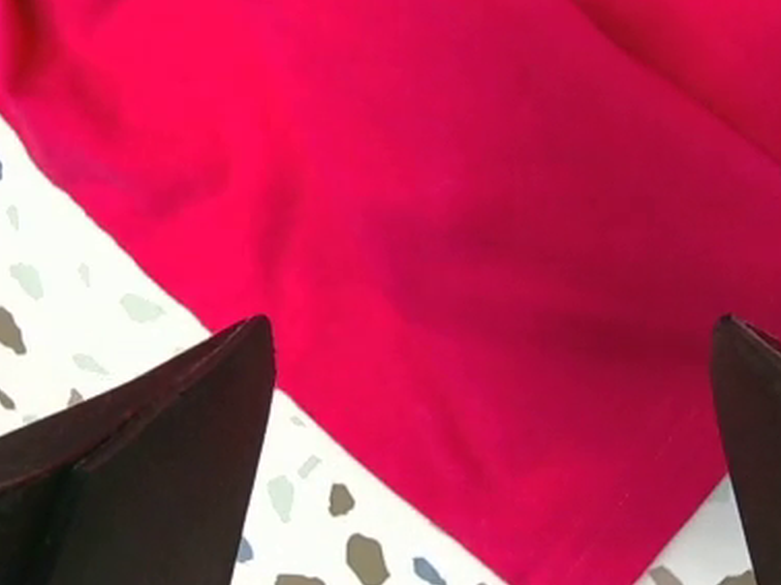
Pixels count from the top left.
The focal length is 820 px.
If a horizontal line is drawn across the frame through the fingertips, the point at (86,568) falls below it.
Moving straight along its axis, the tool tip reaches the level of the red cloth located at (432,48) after 0.055 metres.
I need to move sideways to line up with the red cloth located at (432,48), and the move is 0.012 metres to the left.
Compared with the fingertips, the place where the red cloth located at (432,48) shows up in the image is higher.
